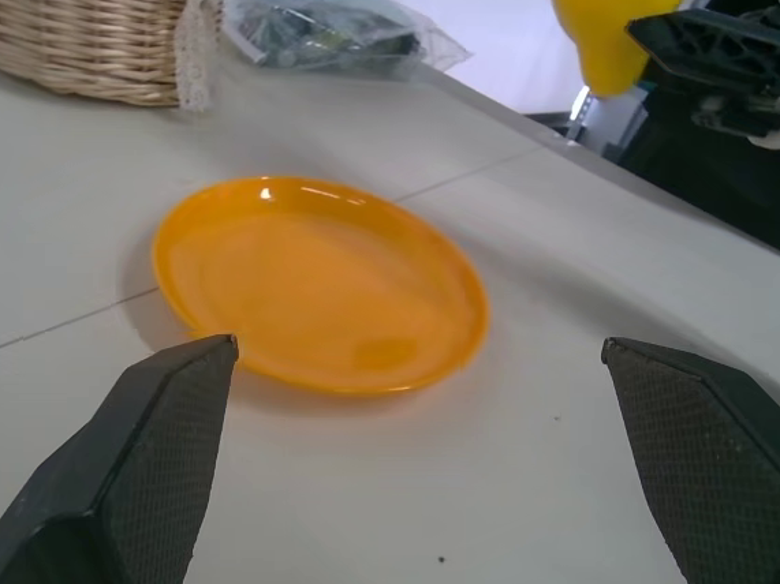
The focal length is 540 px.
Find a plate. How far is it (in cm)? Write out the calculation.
Pixel: (320, 281)
Edge pixels: (157, 232), (484, 341)
Span in pixels = √((484 − 157)² + (341 − 232)²) = 345 px
Physical span ≈ 19.6 cm
Distance = focal length × physical span ÷ span in pixels = 540 × 19.6 ÷ 345 = 30.7 cm
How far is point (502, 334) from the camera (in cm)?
36.1
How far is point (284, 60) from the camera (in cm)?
62.2
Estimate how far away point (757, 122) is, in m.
0.297
